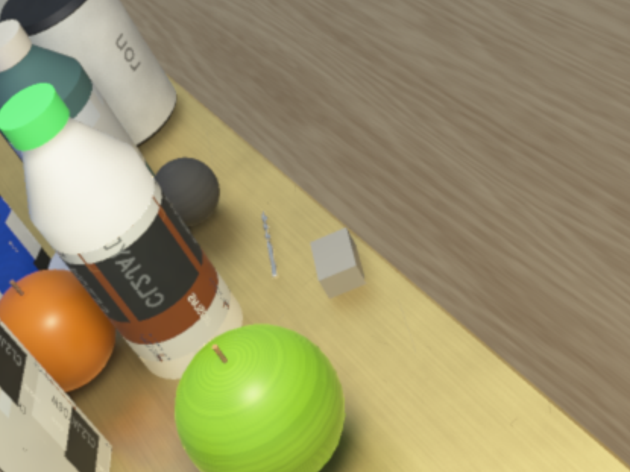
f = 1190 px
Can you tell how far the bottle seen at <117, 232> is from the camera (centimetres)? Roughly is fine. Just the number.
54
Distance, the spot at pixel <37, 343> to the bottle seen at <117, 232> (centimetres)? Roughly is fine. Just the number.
9
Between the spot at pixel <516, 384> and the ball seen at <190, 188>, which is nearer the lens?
spot at pixel <516, 384>
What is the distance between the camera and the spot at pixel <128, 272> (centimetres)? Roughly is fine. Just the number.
56
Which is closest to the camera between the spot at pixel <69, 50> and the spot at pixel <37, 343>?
spot at pixel <37, 343>
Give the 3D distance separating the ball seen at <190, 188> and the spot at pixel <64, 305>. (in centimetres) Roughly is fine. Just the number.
11
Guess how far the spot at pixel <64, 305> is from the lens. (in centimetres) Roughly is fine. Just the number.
60
